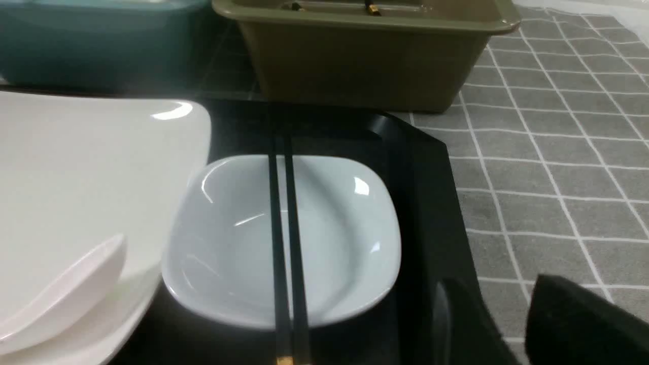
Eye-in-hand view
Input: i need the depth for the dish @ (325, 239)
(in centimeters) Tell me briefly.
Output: The dish @ (325, 239) is at a depth of 28.1 centimeters.
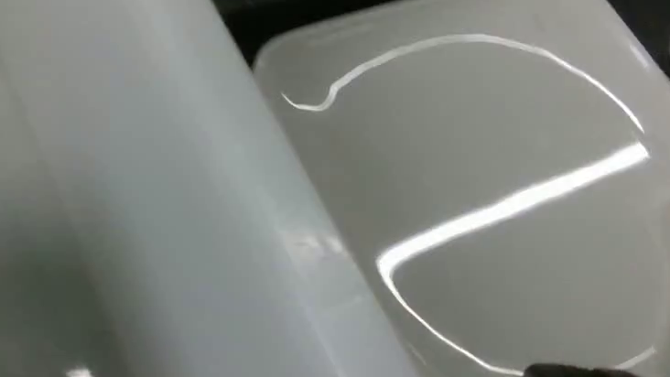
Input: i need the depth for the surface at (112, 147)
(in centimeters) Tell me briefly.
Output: The surface at (112, 147) is at a depth of 29.5 centimeters.
